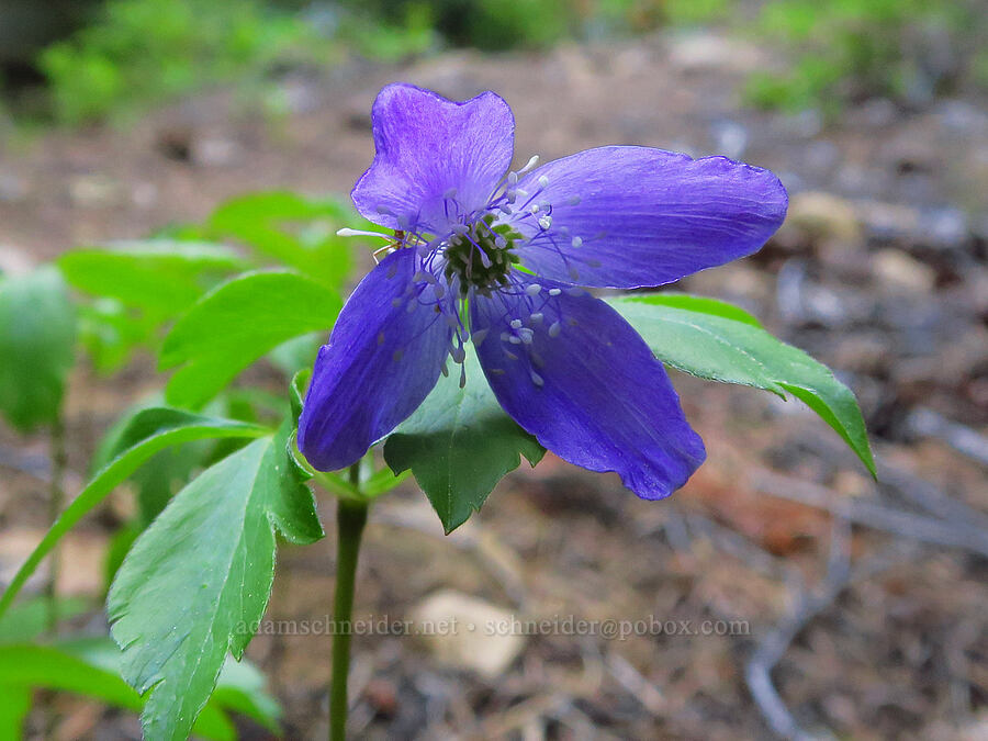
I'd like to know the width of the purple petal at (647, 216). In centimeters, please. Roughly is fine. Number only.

1

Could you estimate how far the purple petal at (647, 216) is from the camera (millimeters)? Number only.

101

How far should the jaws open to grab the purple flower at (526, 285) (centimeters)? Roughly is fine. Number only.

4

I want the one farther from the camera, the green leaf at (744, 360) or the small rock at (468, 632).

small rock

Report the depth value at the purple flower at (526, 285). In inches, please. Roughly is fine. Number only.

4

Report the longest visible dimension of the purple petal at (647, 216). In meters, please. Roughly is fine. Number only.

0.02

